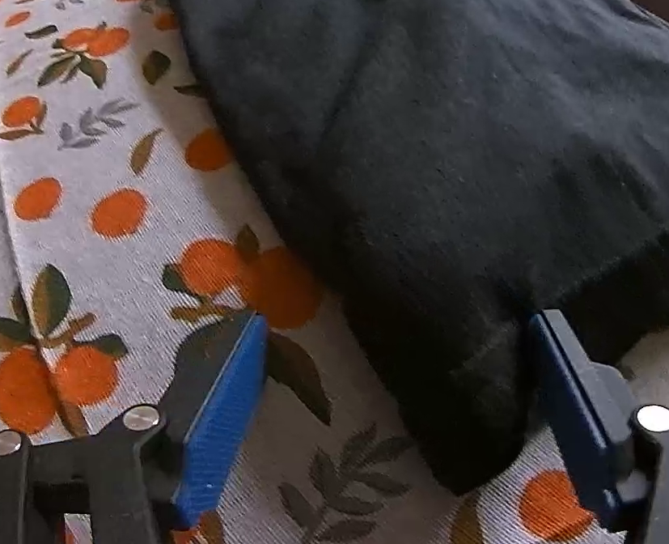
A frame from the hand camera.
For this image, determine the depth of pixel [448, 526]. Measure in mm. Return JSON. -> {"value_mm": 104}
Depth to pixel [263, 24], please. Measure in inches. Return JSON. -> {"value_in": 7.2}
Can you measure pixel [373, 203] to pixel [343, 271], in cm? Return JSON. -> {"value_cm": 1.8}
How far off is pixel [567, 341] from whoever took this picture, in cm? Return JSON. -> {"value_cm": 9.5}
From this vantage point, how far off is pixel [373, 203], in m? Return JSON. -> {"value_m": 0.124}
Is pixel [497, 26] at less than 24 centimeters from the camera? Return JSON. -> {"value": true}
